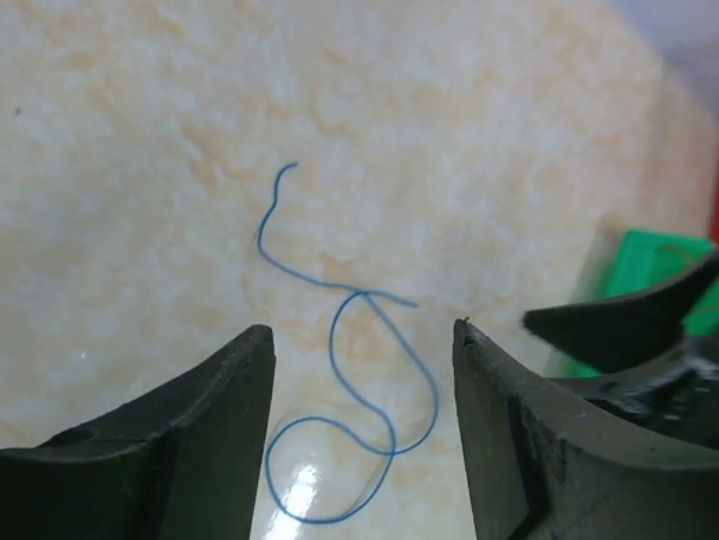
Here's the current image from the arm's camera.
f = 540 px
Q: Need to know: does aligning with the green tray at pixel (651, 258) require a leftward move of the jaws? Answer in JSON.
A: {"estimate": false}
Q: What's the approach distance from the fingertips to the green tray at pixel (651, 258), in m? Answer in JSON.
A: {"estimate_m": 0.237}
